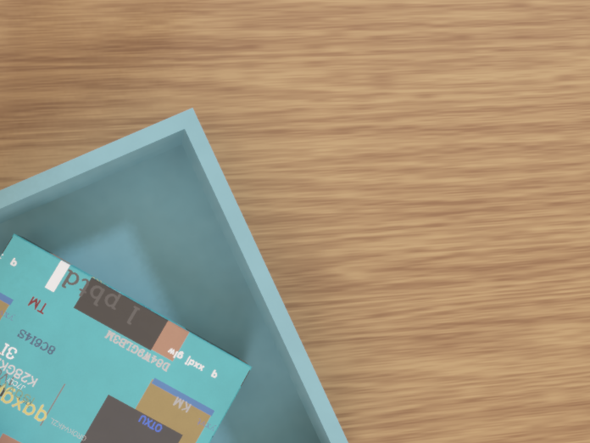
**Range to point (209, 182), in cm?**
65.0 centimeters.

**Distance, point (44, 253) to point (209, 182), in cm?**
13.1 centimeters.

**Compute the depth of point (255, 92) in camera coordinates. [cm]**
73.6 centimeters.

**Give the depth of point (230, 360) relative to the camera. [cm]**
66.3 centimeters.

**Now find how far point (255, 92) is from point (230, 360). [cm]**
22.4 centimeters.

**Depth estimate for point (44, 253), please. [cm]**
64.8 centimeters.

